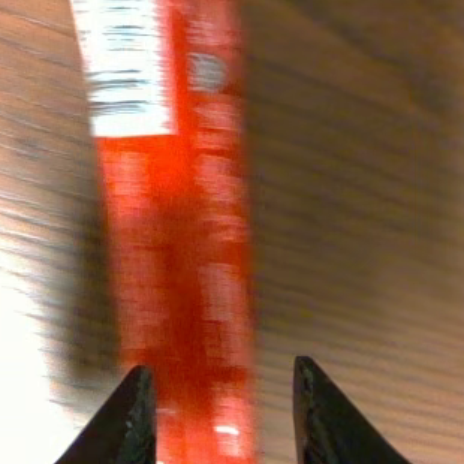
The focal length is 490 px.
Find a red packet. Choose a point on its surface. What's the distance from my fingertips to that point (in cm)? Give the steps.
Where the fingertips would meet: pixel (211, 403), depth ≈ 9.5 cm
Red packet: pixel (151, 3), depth ≈ 9.6 cm
Ahead = object depth - fingertip depth = 9.6 - 9.5 = 0.1 cm
Right of the fingertips ≈ -1.2 cm
Down from the fingertips ≈ -7.9 cm
Straight-line distance = √(ahead² + right² + down²) = √(0.1² + (-1.2)² + (-7.9)²) = 8.0 cm
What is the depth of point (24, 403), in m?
0.107
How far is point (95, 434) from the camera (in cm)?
6.7
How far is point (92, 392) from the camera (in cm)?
10.9
